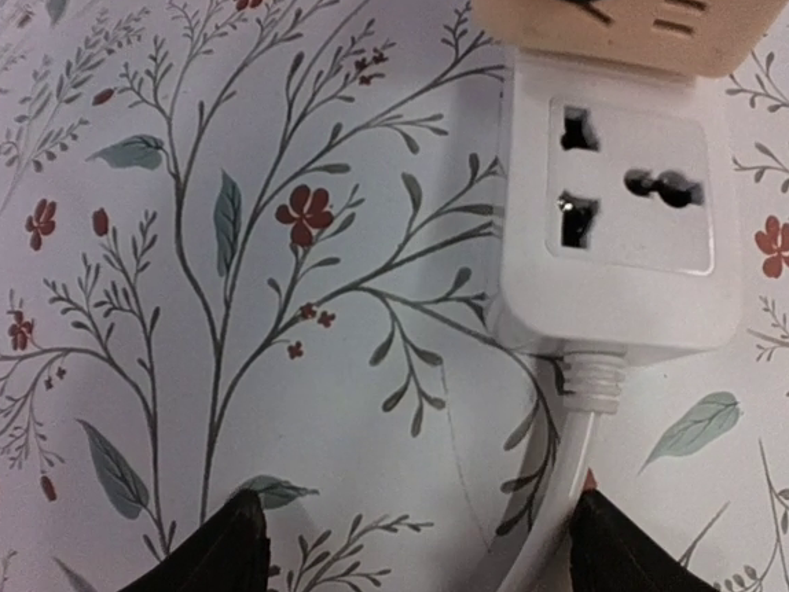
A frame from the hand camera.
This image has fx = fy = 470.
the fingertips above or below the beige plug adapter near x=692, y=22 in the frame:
Below.
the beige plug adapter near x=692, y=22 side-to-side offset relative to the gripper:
Right by 47 mm.
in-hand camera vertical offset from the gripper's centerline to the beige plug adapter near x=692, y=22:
Up by 100 mm.
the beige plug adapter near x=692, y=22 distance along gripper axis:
14 mm.
